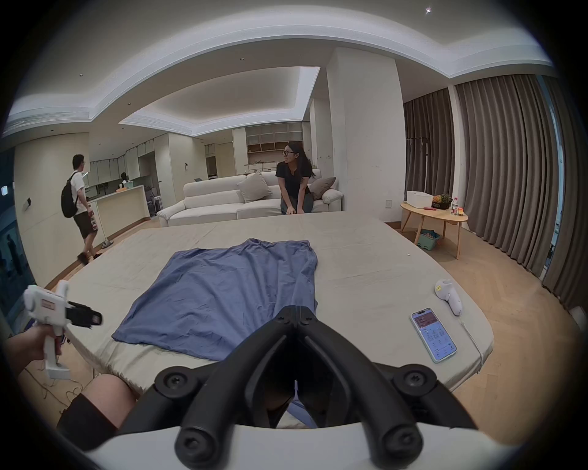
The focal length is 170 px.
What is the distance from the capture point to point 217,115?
396.0cm

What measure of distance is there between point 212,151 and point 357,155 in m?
6.358

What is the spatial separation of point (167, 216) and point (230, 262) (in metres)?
2.237

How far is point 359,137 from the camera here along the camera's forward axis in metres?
1.651

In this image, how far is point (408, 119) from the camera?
274.2 centimetres

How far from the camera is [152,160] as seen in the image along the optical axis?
4048 mm

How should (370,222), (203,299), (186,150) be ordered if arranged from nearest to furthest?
(203,299) → (370,222) → (186,150)

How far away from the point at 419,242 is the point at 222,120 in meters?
6.067

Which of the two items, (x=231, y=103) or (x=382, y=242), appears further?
(x=231, y=103)

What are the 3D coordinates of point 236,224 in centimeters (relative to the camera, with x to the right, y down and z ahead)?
(-38.3, -7.2, 111.9)

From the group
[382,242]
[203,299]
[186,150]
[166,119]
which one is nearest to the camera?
[203,299]

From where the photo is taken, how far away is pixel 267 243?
73.3 cm

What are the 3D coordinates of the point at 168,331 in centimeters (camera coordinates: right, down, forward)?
(-31.5, 24.2, 31.9)

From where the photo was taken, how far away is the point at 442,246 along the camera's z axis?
5.010 ft

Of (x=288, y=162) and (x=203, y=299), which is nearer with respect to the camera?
(x=203, y=299)

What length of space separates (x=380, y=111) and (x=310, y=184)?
140.9 centimetres

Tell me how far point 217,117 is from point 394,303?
19.265ft

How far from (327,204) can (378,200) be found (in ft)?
2.112

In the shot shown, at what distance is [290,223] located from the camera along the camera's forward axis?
1.055 m

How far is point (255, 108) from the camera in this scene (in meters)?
3.963

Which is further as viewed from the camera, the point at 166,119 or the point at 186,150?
the point at 186,150

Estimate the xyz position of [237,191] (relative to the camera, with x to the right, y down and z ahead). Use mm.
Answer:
(-871, -681, 2556)

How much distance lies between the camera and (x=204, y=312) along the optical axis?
1.295ft
